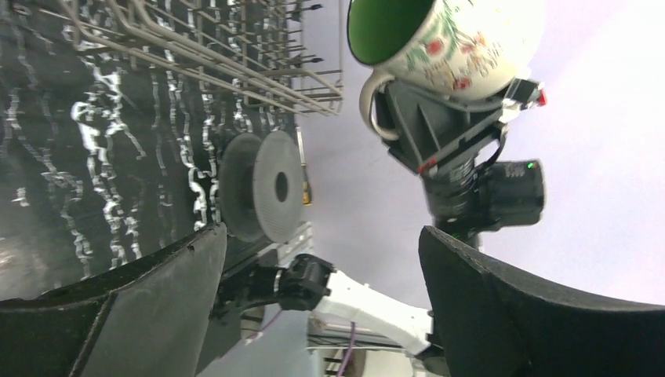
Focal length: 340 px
[INFO] the green mug distance to camera: 8.8 inches
[INFO] end effector lateral offset to the green mug: 3.5 inches to the right
